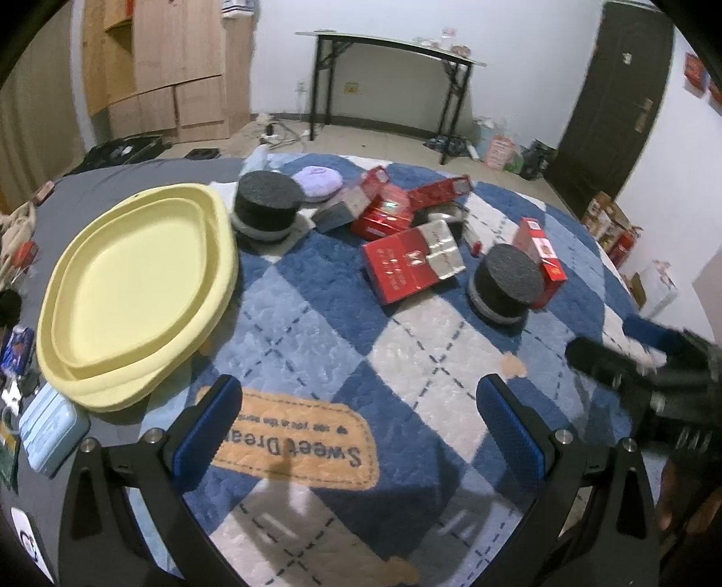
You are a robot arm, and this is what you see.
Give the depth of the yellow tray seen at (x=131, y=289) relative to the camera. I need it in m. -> 0.230 m
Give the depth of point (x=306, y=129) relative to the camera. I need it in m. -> 1.657 m
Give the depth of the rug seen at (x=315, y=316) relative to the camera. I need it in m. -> 0.247 m
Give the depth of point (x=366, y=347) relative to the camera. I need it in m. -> 0.233 m
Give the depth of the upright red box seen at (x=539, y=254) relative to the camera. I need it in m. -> 0.249 m
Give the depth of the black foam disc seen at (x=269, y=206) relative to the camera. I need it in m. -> 0.244 m
